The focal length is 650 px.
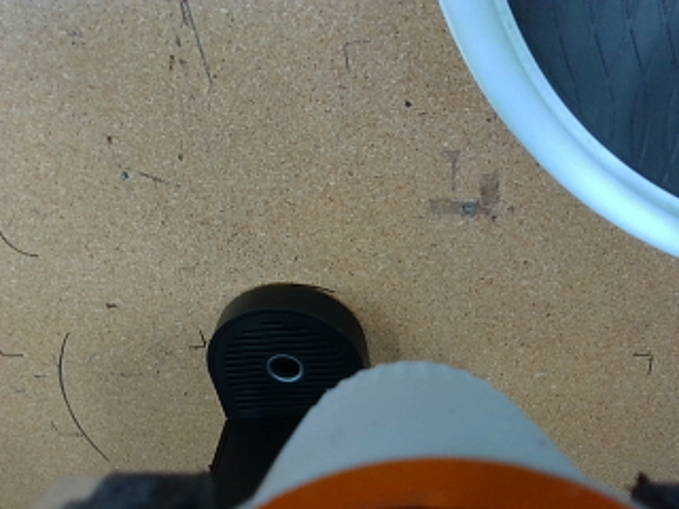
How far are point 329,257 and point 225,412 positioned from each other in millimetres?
160

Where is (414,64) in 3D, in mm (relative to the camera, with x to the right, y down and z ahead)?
(37, -109, 376)

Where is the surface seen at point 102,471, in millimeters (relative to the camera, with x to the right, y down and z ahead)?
(-238, 210, 628)

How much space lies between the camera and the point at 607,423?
52.3 cm

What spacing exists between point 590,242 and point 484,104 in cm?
12.2

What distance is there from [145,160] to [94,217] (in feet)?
0.215

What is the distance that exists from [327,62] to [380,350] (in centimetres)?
22.8

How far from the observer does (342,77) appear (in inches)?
15.15

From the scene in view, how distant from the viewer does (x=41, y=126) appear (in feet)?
1.389

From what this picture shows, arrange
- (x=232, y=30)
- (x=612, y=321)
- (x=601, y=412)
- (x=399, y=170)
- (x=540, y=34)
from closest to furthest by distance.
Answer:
1. (x=540, y=34)
2. (x=232, y=30)
3. (x=399, y=170)
4. (x=612, y=321)
5. (x=601, y=412)

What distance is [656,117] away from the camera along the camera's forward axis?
201 mm

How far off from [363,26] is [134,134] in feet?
0.538

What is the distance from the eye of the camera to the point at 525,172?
0.408 meters

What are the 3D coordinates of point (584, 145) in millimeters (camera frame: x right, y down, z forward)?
(73, -34, 203)

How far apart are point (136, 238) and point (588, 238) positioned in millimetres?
312

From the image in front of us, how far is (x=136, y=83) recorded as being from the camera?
1.312 feet

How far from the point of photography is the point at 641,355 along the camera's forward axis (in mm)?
480

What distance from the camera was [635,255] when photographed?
1.420 ft

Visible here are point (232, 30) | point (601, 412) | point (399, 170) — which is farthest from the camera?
point (601, 412)

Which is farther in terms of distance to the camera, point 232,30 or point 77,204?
point 77,204

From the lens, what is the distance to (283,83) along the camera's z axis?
1.282 ft

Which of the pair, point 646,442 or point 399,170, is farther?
point 646,442
